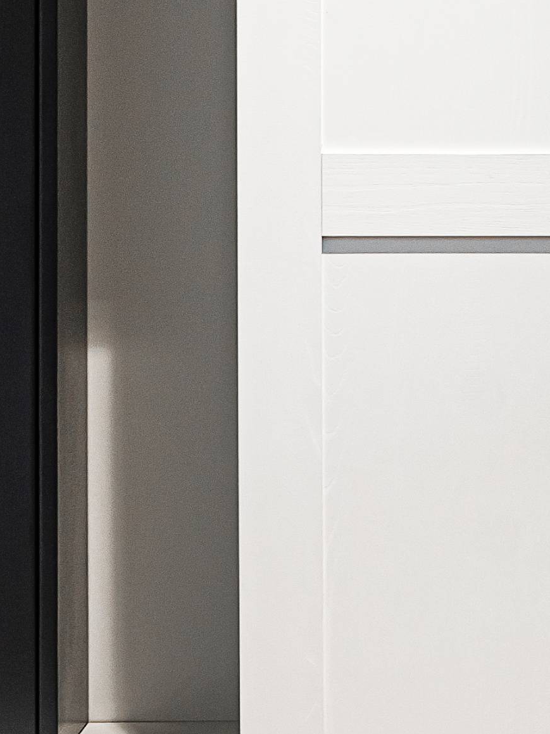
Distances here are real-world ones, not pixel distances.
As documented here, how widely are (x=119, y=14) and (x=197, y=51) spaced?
0.45 ft

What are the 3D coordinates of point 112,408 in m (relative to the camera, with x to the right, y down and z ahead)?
(-0.26, 0.07, 2.36)

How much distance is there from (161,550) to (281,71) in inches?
35.9

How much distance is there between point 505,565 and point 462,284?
0.35 meters

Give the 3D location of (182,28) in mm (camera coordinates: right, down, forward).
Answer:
(-147, -541, 2309)

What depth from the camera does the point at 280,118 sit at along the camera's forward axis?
5.84 ft

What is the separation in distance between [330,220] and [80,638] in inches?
34.2

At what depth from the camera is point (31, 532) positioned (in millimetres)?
2094

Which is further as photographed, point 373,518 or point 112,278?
point 112,278

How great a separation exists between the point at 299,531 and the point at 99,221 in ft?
2.44

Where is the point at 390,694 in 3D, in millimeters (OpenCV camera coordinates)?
(138, 397, 1839)

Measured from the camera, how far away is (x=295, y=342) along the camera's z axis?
1.80 metres

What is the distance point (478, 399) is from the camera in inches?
72.0

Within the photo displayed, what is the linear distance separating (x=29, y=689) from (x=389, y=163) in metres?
0.92

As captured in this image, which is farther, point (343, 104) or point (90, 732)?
point (90, 732)

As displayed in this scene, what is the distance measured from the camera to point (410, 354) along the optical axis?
1814 millimetres

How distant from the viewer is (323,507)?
1.82 metres

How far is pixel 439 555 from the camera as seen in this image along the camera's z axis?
184 cm

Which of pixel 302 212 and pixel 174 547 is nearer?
pixel 302 212

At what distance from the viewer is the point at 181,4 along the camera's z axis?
230 centimetres

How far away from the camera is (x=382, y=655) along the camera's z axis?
6.02 feet
